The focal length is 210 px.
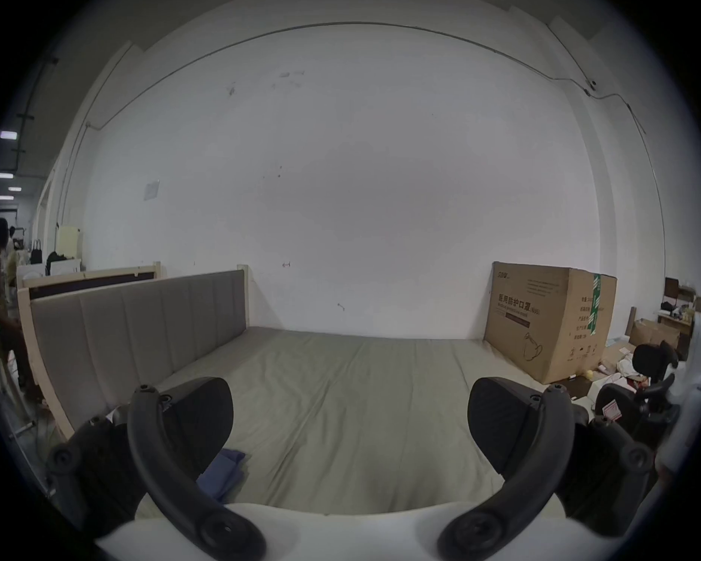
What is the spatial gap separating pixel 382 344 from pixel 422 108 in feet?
4.88

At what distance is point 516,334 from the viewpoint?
2.771 feet

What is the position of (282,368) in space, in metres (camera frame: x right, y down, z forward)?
(-0.268, 0.345, 0.764)

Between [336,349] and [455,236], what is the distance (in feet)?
2.96

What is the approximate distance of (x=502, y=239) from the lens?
3.615 feet

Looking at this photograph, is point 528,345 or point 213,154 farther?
point 213,154

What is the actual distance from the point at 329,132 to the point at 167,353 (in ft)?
4.59

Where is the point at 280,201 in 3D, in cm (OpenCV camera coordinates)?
(-41.2, -46.5, 115.9)

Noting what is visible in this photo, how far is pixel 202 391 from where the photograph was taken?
62 millimetres

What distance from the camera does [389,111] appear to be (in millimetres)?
1059

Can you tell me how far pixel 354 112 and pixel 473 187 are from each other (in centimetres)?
87.6

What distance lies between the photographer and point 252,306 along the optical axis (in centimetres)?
123.4

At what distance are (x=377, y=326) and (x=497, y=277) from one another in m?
0.79

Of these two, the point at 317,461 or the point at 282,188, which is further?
the point at 282,188

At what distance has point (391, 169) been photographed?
110.3cm

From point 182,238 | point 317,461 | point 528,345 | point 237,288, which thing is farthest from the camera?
point 182,238

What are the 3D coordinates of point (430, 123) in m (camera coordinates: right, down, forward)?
(0.505, -0.993, 1.050)

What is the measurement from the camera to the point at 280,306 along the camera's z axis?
48.18 inches

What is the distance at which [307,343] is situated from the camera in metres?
1.04

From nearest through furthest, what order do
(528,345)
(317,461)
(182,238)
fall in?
(317,461)
(528,345)
(182,238)

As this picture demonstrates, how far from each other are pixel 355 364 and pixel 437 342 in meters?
0.55

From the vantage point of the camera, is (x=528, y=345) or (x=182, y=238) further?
(x=182, y=238)

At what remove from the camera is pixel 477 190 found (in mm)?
1080
